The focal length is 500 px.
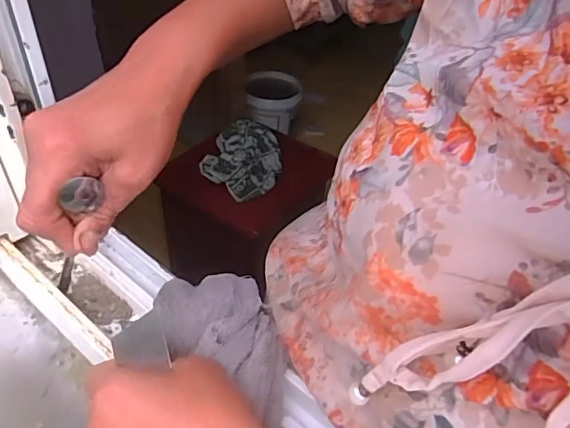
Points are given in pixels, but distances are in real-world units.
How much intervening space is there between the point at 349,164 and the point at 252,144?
1025mm

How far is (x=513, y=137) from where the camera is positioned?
191mm

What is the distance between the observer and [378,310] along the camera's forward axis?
22.4 centimetres

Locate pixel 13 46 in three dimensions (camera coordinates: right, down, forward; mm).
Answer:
(-178, -109, 332)

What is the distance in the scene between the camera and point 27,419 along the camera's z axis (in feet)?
1.145

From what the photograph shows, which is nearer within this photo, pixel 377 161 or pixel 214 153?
pixel 377 161

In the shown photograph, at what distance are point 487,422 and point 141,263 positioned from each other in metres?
0.298

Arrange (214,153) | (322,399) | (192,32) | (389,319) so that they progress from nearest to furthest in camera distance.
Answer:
(389,319) → (322,399) → (192,32) → (214,153)

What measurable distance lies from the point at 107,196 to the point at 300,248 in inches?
5.71

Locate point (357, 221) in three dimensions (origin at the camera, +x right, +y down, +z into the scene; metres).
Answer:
(0.034, 0.004, 0.239)

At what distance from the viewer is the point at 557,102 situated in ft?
0.577

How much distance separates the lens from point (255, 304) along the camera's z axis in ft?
1.153

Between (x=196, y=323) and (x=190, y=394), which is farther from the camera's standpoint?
(x=196, y=323)

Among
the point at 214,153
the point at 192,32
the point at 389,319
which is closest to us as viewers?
the point at 389,319

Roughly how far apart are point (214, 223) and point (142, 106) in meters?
0.841

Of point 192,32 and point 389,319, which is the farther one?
point 192,32

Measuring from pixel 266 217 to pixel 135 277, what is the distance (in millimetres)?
751

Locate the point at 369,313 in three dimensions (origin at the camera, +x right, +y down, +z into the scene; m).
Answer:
(0.039, 0.046, 0.229)

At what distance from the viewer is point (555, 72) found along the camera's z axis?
0.584 ft

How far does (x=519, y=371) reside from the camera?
18.4 cm

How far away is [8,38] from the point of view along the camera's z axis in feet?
1.073

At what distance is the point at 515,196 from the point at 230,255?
92.2 cm

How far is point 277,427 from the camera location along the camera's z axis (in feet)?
1.007
